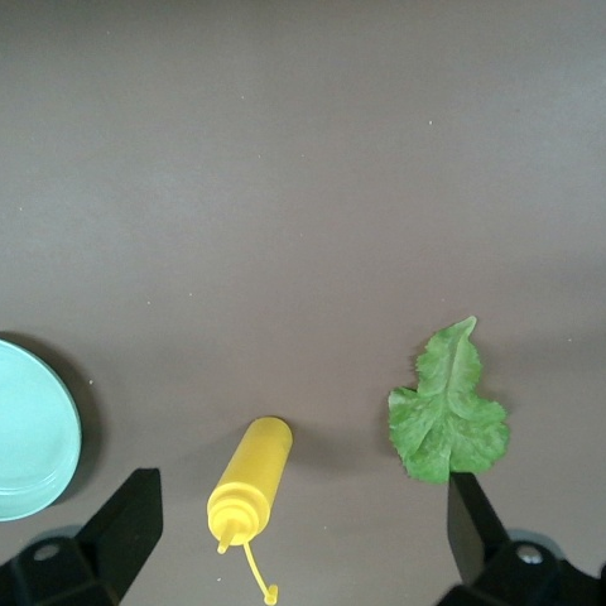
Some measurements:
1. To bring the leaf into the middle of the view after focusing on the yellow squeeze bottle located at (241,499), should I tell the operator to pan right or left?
right
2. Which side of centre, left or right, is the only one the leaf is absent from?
left
